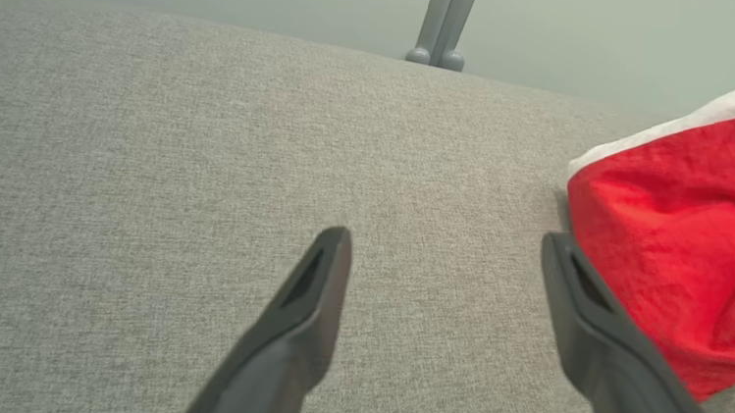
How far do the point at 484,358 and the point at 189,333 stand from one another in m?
0.129

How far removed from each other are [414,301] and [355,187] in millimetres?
77

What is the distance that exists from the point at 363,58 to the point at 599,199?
0.739 feet

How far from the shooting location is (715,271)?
0.767 feet

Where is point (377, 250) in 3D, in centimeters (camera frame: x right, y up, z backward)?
(0.6, -2.3, -24.8)

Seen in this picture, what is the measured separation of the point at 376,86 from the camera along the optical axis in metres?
0.364

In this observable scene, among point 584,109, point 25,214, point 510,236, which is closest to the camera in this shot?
point 25,214

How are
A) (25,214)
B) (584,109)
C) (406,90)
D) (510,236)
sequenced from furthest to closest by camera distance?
(584,109) > (406,90) > (510,236) > (25,214)

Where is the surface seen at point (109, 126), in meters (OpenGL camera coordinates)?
(-0.132, 0.041, -0.265)

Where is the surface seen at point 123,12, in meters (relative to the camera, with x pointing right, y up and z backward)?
(-0.169, 0.136, -0.357)

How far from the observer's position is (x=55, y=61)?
0.292 m

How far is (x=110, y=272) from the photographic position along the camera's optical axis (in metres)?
0.209

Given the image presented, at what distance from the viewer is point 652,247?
9.57 inches

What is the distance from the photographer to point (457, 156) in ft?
1.055

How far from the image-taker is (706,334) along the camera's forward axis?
228 mm

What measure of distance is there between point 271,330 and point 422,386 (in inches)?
5.60

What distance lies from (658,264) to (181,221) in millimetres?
244

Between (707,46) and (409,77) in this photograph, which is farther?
(707,46)

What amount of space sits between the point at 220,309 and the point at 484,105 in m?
0.271

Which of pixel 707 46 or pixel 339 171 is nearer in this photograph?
pixel 339 171

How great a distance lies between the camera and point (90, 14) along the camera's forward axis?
0.341 metres

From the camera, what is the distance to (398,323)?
0.733 ft

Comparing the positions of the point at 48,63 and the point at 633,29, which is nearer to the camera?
the point at 48,63
